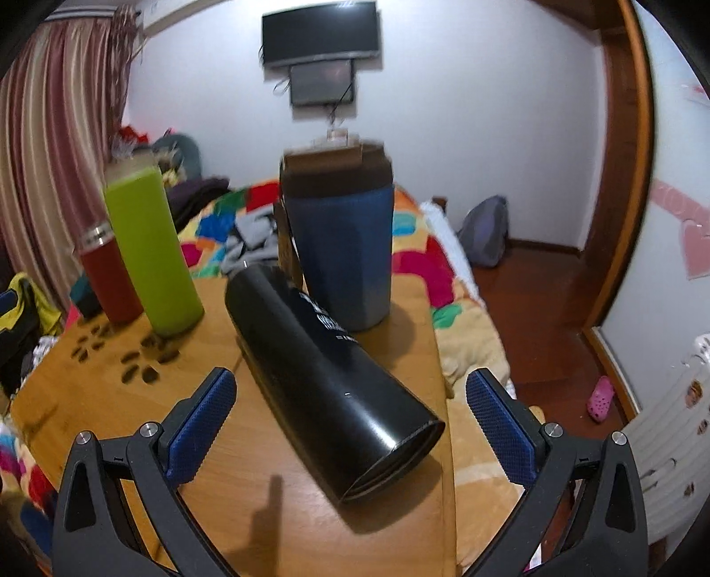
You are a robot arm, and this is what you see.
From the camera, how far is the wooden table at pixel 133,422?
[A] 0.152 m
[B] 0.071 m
A
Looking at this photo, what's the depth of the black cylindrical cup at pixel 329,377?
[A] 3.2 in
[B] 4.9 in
B
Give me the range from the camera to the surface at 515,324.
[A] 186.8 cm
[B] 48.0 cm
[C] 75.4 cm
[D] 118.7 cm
D
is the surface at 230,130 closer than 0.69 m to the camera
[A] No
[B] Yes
A
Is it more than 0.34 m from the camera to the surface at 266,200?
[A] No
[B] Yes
B
